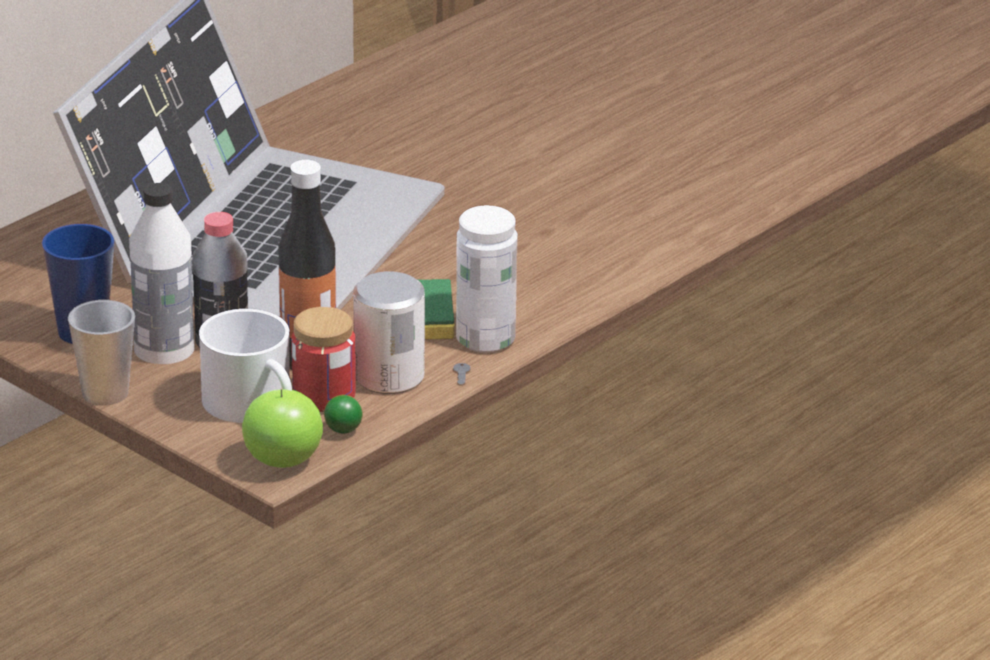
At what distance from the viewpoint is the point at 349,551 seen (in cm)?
514.0

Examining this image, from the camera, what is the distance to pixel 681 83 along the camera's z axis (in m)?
4.564

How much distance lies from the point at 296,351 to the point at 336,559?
4.155ft

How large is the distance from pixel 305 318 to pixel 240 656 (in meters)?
1.131

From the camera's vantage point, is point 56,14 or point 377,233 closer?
point 377,233

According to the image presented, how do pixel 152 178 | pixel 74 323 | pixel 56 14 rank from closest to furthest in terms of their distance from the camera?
pixel 74 323
pixel 152 178
pixel 56 14

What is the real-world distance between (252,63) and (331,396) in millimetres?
1622

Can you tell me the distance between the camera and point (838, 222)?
233.71 inches

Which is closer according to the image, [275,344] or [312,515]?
[275,344]

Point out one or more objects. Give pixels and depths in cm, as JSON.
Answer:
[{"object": "laptop", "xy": [220, 158], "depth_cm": 429.8}, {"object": "jar", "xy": [486, 279], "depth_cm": 397.0}]

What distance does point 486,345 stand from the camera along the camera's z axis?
4.012m

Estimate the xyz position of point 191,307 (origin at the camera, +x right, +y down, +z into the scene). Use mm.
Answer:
(-321, -23, 3990)

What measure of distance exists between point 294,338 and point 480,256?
0.219m

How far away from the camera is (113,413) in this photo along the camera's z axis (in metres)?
3.913

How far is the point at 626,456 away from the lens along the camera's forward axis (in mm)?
5351

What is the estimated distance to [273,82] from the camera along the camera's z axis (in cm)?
550.1

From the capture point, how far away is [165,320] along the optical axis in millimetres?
3969

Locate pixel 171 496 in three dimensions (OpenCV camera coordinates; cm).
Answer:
(-45.0, 23.2, 525.0)
